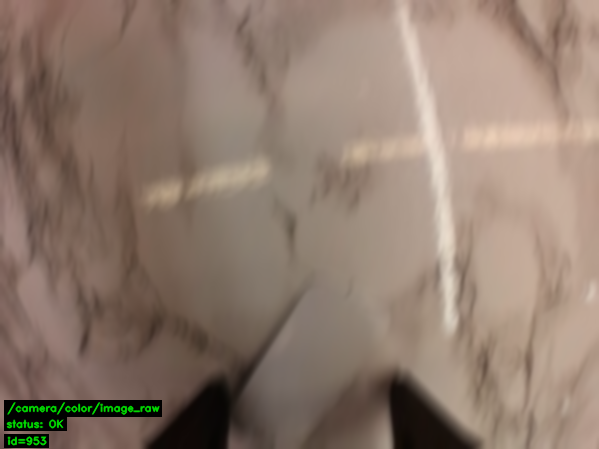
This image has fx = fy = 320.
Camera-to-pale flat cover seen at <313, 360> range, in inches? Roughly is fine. ~4 in
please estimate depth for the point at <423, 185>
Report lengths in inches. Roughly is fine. ~3 in
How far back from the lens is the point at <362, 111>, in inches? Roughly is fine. ~3 in
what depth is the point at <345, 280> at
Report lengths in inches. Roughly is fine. ~3 in
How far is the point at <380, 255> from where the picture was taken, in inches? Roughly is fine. ~3 in
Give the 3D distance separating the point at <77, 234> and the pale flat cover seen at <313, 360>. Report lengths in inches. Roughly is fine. ~3 in
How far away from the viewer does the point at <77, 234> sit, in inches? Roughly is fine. ~3 in
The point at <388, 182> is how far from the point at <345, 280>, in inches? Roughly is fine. ~1 in
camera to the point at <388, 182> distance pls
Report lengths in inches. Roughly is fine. ~3 in
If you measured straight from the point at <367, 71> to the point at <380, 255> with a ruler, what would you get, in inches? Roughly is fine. ~2 in
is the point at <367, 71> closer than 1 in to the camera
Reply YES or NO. NO
